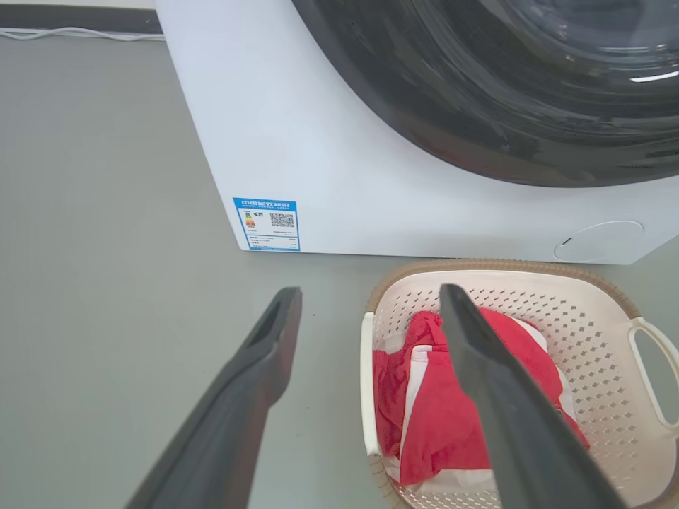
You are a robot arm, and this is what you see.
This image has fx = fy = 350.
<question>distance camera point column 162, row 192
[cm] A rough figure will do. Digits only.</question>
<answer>56</answer>
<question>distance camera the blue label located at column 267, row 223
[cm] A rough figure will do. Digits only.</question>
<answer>44</answer>
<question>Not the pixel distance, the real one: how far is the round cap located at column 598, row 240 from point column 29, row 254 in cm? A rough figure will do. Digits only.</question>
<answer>80</answer>
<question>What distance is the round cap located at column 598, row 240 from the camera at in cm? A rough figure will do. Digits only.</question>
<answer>45</answer>
